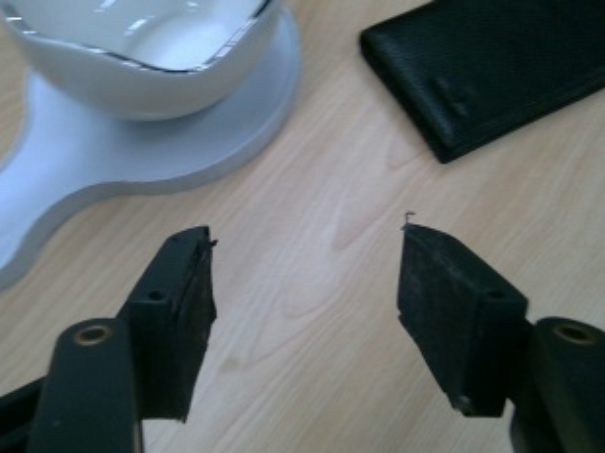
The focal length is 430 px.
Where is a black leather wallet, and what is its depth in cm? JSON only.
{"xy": [483, 63], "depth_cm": 23.5}
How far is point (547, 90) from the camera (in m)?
0.227
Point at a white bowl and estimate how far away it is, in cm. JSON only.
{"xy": [143, 82], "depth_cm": 17.8}
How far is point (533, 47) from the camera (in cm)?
23.6
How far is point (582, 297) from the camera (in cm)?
19.9
